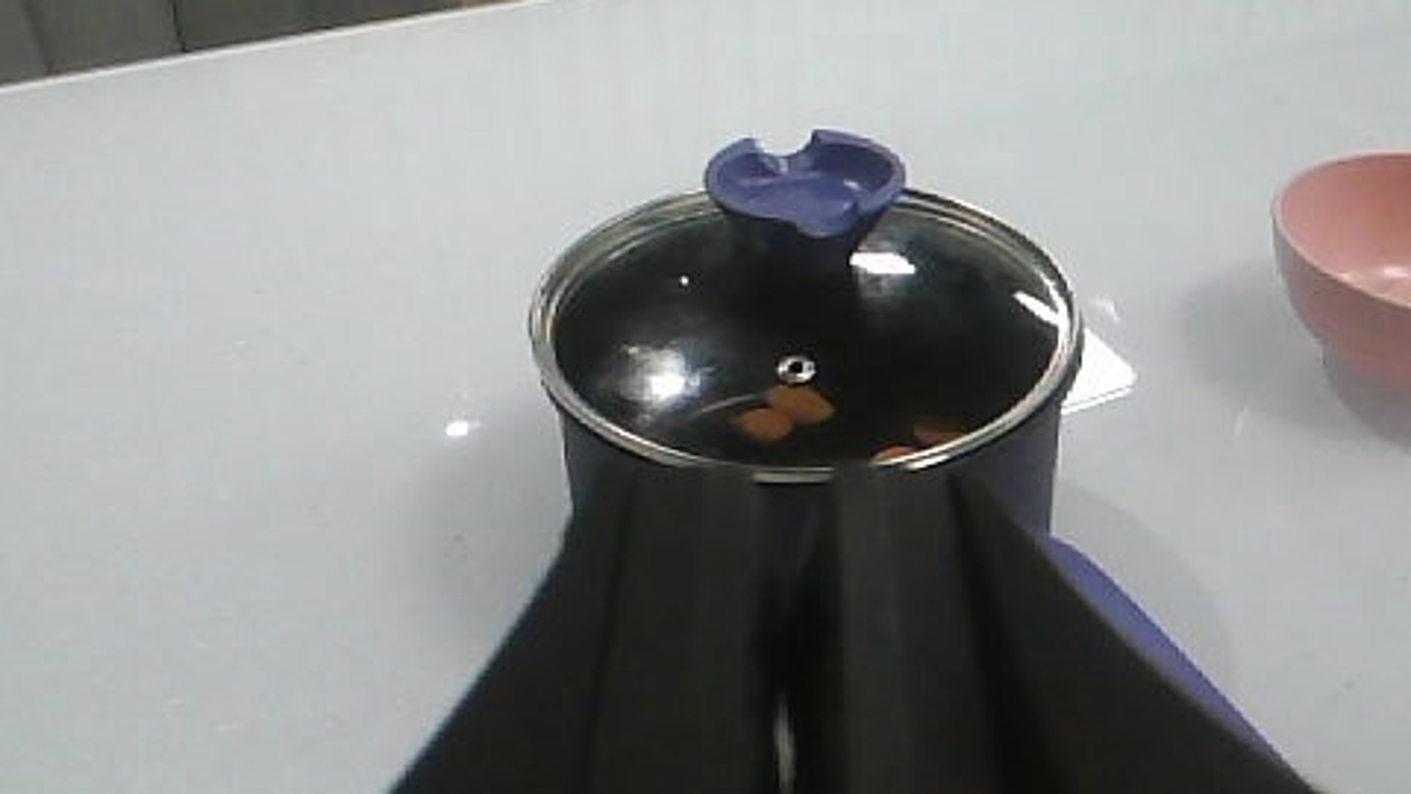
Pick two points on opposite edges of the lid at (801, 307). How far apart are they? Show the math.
True size ≈ 17.0 cm
Edge pixels: (533, 338), (1059, 278)
Apparent size = √((1059 - 533)² + (338 - 278)²) = 529 px
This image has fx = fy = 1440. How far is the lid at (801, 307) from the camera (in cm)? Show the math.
Depth = focal length · true size / apparent size = 1440 · 17.0 / 529 = 46.3 cm
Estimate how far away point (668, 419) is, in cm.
41.2
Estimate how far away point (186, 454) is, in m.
0.547
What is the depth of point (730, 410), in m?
0.413
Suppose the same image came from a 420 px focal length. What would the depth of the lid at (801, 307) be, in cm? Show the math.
Depth = focal length · true size / apparent size = 420 · 17.0 / 529 = 13.5 cm
